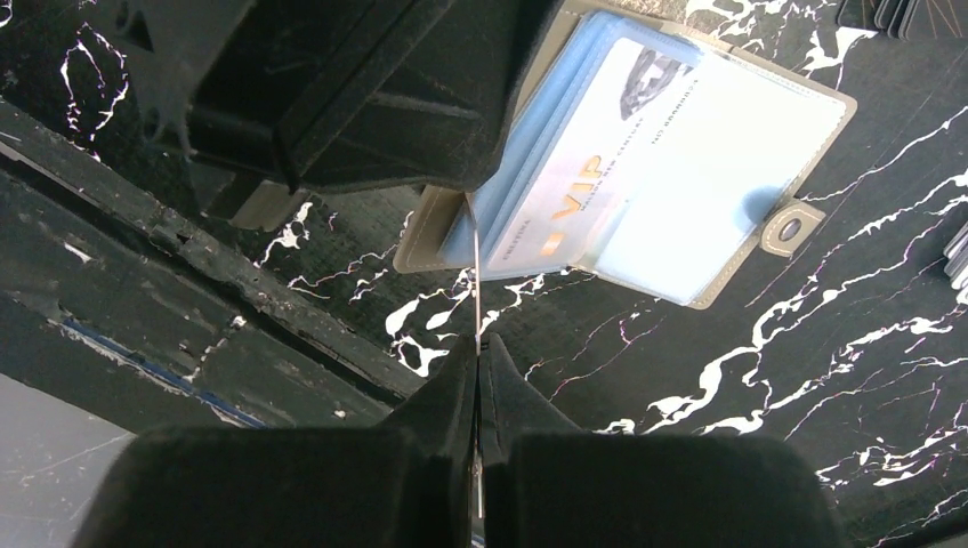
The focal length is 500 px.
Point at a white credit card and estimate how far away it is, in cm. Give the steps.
Position in the image: (593, 166)
Edge pixels: (535, 270), (657, 53)
Size in the image = √((657 − 535)² + (270 − 53)²) = 249 px
Real size ≈ 8.5 cm
Distance = focal length × real size / size in the image = 500 × 8.5 / 249 = 17.1 cm
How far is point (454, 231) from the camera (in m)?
0.171
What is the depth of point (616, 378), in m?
0.266
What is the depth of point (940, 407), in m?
0.277
